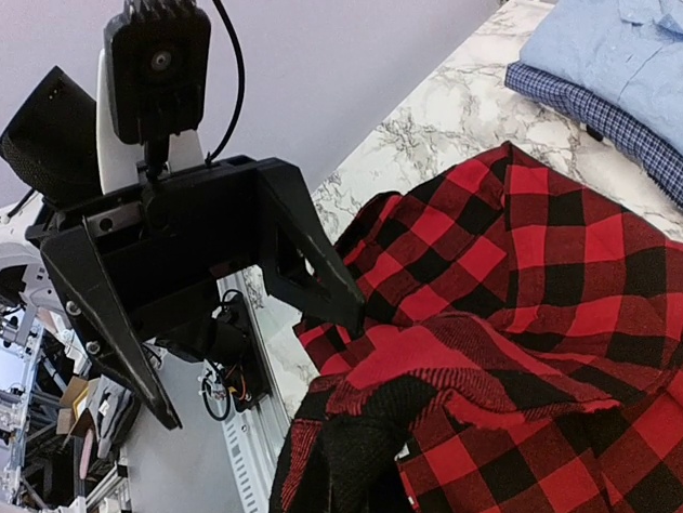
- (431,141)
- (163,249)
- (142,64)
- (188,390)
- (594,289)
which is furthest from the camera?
(188,390)

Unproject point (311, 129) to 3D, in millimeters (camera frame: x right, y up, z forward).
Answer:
(-50, 213, 602)

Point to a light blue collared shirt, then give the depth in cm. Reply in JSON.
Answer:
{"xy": [614, 47], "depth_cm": 24.5}

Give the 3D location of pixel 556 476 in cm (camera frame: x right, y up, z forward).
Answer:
(16.6, -16.8, 21.9)

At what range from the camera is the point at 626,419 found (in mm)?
209

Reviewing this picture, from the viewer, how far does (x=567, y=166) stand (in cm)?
33.8

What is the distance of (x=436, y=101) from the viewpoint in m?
0.516

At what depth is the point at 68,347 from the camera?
105.6cm

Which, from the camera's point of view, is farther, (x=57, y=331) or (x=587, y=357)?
(x=57, y=331)

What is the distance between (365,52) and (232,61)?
0.221 m

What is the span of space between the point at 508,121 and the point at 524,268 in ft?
0.690

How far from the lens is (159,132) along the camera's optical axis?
0.417 ft

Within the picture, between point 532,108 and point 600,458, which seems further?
point 532,108

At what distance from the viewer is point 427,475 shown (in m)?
0.285

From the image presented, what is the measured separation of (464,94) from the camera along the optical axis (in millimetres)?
484

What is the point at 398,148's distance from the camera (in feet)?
1.715

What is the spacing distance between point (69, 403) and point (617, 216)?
10.808 ft

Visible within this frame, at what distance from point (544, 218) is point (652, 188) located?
0.390 ft
